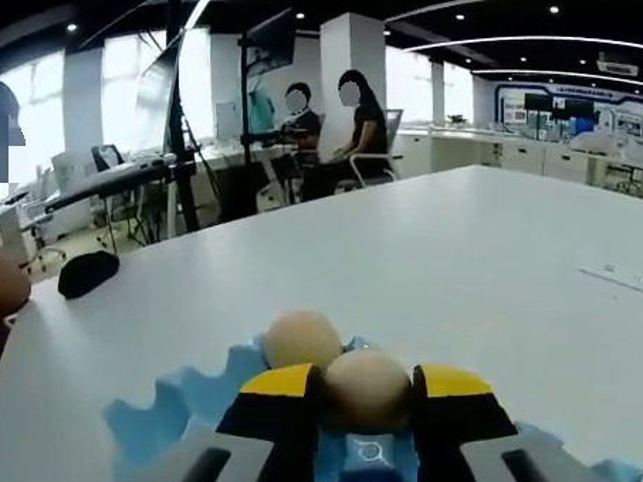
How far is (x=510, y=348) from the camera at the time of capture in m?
0.171

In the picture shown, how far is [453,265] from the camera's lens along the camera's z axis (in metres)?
0.291

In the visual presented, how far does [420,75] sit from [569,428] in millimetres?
6321

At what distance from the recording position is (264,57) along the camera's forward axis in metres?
1.465

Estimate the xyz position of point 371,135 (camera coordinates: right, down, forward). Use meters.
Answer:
(0.331, -0.731, 1.962)

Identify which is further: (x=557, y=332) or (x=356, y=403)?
(x=557, y=332)

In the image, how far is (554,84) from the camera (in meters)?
4.318

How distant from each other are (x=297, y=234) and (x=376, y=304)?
7.79 inches

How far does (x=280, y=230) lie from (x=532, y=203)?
46.6 centimetres

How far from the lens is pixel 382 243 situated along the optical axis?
0.364m

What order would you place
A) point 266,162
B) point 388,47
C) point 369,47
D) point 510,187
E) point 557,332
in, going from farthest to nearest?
point 388,47
point 369,47
point 266,162
point 510,187
point 557,332

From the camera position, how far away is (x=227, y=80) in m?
4.001

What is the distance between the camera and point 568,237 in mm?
314

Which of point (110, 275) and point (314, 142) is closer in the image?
point (110, 275)

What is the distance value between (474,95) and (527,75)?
1468 mm

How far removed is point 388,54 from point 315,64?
142.0 cm

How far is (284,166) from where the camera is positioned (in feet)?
7.372

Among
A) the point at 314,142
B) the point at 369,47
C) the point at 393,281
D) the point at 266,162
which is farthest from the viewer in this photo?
the point at 369,47

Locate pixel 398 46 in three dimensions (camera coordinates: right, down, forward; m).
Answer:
(1.388, -3.862, 4.874)

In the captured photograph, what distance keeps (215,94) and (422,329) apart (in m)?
4.687

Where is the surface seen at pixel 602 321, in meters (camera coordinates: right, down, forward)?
(0.229, 0.072, 0.161)

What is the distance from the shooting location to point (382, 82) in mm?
4174

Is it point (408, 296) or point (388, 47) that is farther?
point (388, 47)
